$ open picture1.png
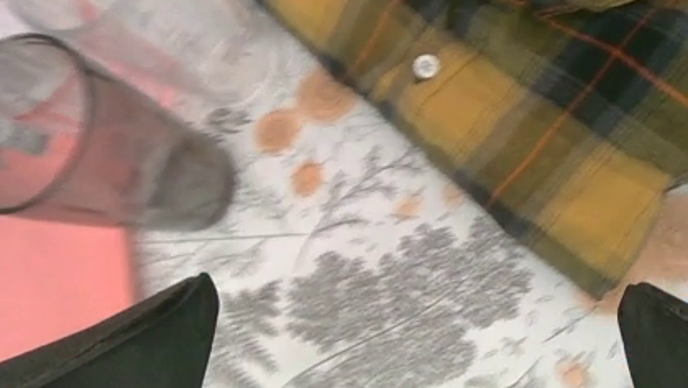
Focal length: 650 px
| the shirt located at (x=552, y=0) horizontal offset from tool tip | 6.7 centimeters to the right |
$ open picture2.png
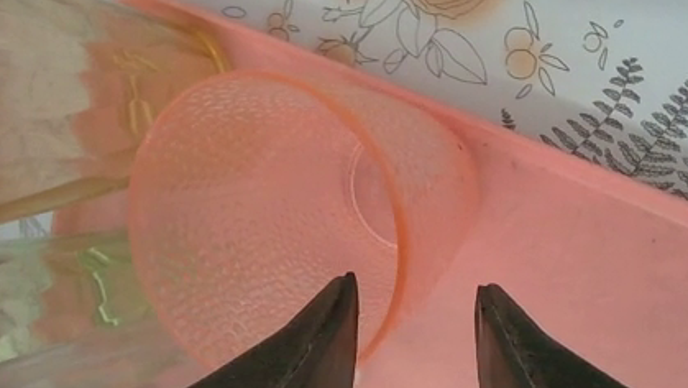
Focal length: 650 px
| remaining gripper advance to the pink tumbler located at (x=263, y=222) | 3.7 centimeters |
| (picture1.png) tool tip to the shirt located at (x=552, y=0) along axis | 21.7 centimeters |
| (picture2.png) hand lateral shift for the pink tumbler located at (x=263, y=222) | 4.5 centimeters to the left |
